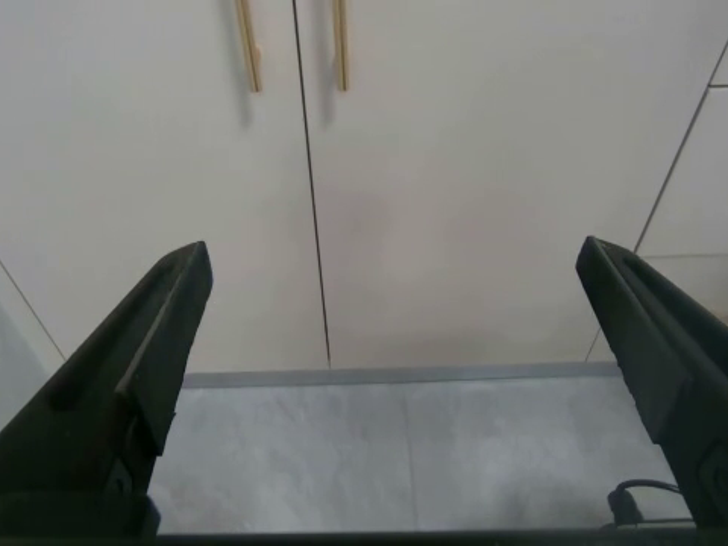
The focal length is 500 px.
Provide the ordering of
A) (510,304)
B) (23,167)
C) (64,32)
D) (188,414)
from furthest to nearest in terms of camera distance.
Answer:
(188,414) → (510,304) → (23,167) → (64,32)

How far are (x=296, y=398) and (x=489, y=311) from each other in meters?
0.353

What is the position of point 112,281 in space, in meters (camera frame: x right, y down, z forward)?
(-0.291, 0.010, 0.572)

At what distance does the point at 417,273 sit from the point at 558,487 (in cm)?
37.2

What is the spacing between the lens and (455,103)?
1.450 ft

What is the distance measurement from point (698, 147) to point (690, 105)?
0.165 feet

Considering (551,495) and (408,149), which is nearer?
(408,149)

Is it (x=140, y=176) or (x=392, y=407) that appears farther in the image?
(x=392, y=407)

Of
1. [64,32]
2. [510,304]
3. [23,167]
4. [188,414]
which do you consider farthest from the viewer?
[188,414]

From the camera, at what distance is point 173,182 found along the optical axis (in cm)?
48.6

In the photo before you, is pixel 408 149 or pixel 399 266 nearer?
pixel 408 149

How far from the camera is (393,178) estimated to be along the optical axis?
0.492 metres

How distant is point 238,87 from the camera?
1.390ft

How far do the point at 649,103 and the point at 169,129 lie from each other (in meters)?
0.433

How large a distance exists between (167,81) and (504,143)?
304mm

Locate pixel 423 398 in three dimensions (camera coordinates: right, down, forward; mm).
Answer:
(95, 199, 793)

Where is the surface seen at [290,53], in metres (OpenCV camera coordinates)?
(-0.060, -0.179, 0.407)

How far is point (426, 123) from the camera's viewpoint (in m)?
0.453

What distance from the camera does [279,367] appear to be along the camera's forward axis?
69.7cm

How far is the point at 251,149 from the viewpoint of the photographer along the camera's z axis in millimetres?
465

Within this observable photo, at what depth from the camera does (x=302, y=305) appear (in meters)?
0.611

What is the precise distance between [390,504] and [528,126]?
51.0 centimetres

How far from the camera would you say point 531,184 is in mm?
502
